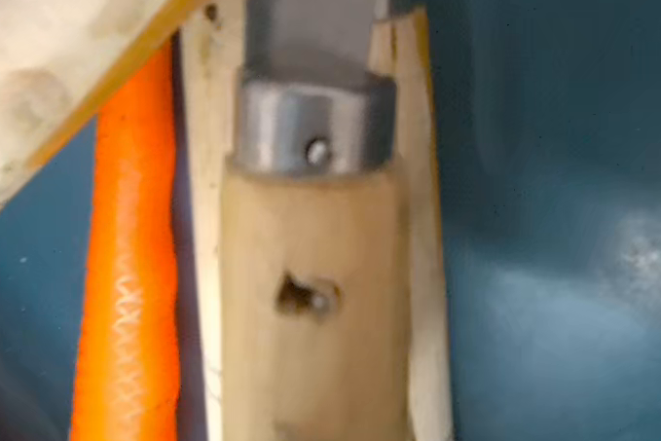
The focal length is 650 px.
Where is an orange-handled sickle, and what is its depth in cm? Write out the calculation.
Pixel: (127, 383)
Opposite edges: (83, 322), (175, 324)
Apparent span = sqrt((175 - 83)^2 + (324 - 322)^2) = 92 px
Actual span: about 2.1 cm
Depth = focal length * actual span / apparent span = 650 * 2.1 / 92 = 14.8 cm
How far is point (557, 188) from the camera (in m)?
0.117
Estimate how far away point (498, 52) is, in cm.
11.3
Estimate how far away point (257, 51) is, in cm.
6.6
